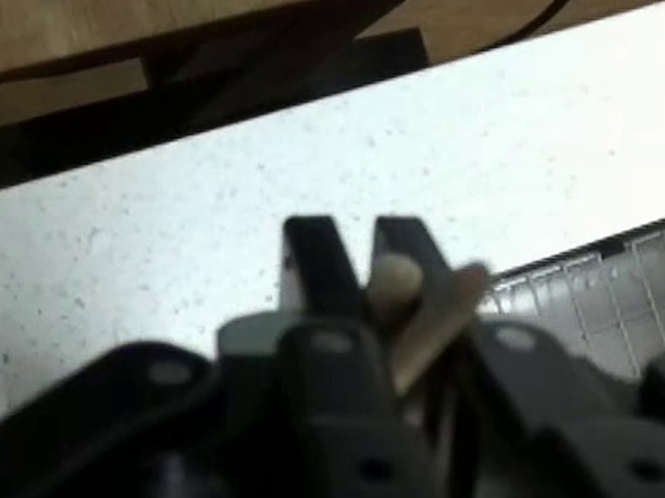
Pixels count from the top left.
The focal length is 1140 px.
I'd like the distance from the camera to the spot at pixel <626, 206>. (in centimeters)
56.9 cm
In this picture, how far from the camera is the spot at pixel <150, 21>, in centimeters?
66.9 cm
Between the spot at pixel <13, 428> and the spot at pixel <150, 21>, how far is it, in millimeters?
587 mm
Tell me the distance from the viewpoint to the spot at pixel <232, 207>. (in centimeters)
50.3 cm
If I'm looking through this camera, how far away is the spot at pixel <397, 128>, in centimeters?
53.3 cm
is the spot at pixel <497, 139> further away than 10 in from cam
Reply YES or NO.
YES
